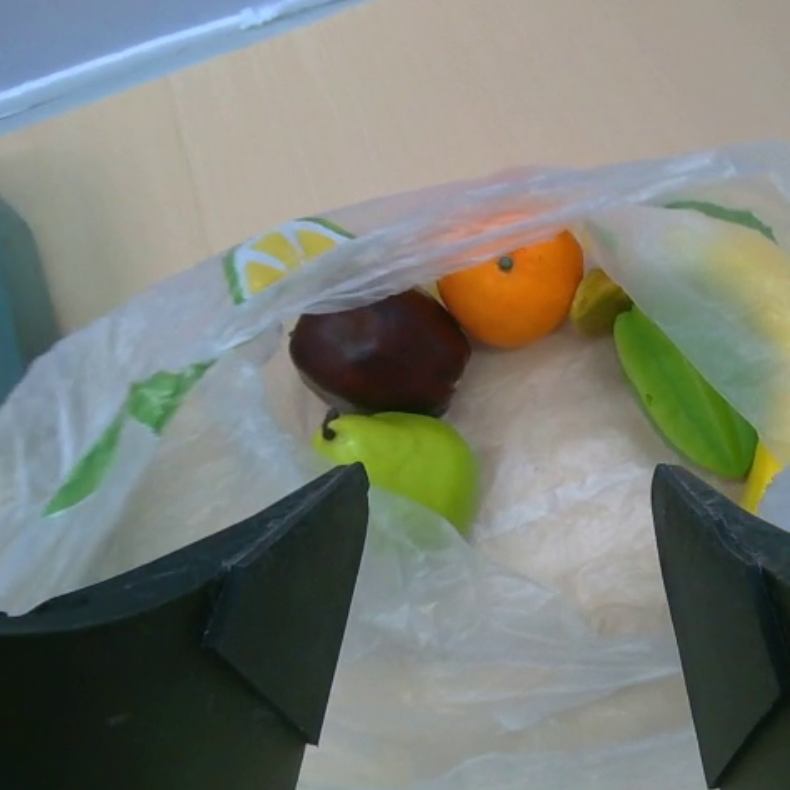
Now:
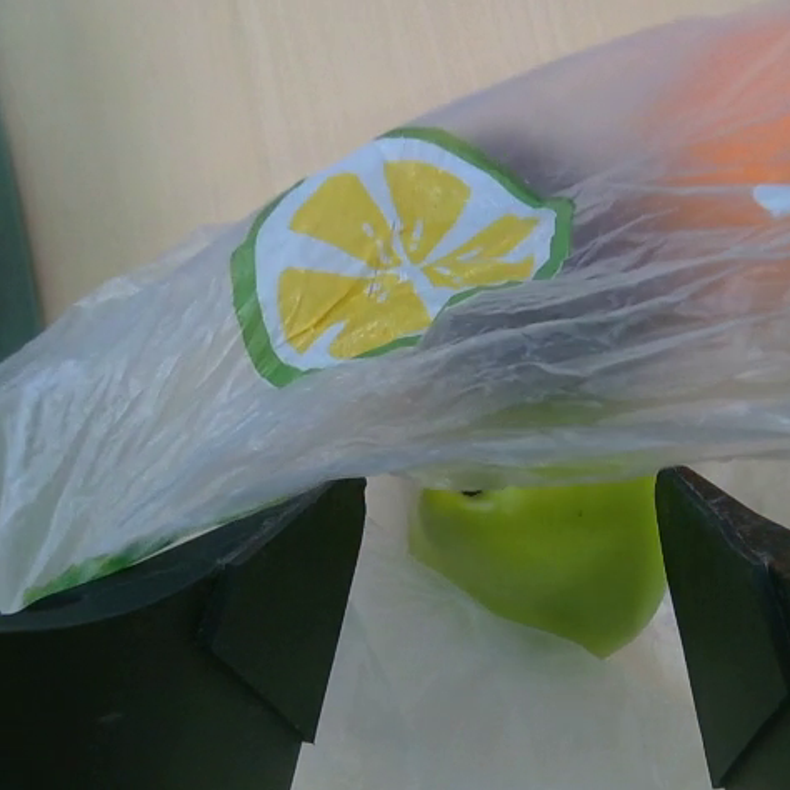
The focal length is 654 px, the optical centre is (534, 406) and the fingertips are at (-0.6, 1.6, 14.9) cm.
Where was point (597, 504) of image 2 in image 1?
[424, 433]
